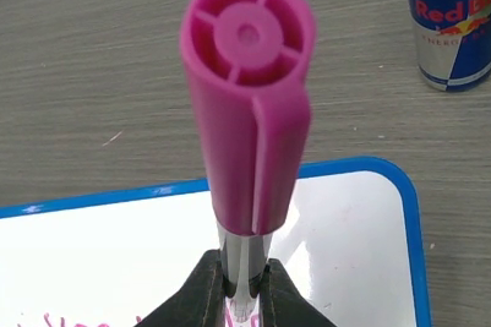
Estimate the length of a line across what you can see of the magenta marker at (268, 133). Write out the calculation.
Actual span ~ 1.3 cm
Edges: (200, 130), (307, 136)
Span in pixels = sqrt((307 - 200)**2 + (136 - 130)**2) = 107 px
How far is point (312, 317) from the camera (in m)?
0.09
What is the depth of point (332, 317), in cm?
20.6
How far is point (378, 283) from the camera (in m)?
0.20
